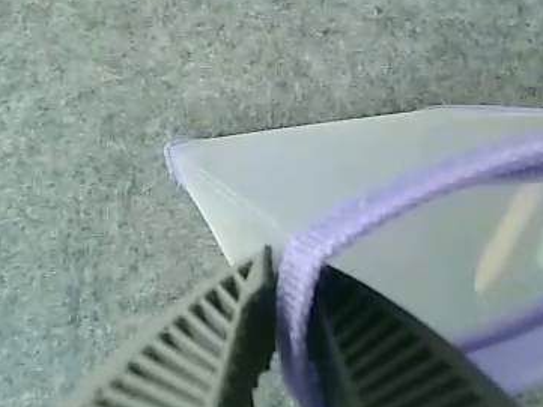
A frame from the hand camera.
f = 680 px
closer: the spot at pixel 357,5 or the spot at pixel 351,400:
spot at pixel 351,400
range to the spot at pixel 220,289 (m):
0.119
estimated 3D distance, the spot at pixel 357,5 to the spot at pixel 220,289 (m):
0.256
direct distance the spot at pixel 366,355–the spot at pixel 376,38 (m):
0.260
